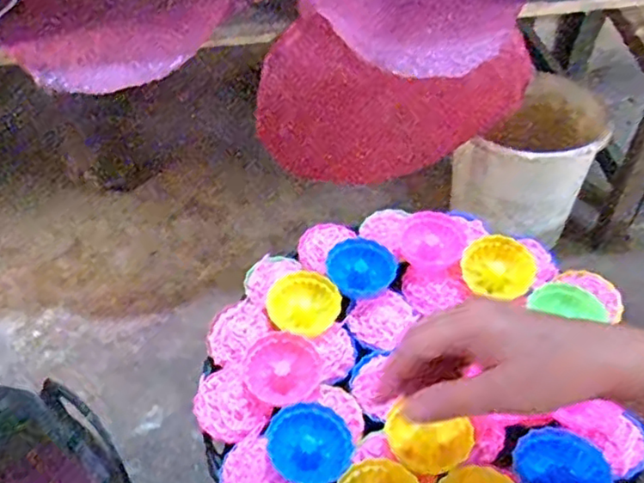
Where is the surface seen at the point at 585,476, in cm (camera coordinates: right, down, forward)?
(18.1, 16.2, 44.1)

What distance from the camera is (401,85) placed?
2.976 feet

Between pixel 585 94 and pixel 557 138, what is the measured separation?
10.7 centimetres

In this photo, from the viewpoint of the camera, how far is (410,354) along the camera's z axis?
1.192ft

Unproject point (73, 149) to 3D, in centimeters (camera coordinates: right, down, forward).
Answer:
(-52.7, -19.4, 130.1)

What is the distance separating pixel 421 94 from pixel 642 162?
0.451m

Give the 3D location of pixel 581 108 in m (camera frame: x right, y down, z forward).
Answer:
(0.425, -0.218, 1.048)

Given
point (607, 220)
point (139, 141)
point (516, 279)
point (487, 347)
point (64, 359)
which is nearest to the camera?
point (487, 347)

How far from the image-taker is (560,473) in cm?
44.4

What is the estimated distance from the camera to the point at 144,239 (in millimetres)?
1212

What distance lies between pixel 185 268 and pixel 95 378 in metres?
0.248

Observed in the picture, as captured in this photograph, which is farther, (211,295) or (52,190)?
(52,190)

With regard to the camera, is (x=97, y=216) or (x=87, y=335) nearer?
(x=87, y=335)

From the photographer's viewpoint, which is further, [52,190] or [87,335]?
[52,190]

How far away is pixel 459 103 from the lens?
2.943ft

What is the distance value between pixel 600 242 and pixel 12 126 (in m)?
1.174

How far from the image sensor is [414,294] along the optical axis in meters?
0.560

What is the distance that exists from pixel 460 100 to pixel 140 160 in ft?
2.200

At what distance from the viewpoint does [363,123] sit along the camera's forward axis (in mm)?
1026

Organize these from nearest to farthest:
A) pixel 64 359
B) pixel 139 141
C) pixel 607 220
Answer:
pixel 64 359 → pixel 607 220 → pixel 139 141

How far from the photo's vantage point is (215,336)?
533mm

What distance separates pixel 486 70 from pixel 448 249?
0.355 m

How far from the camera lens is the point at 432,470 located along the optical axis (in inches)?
17.99
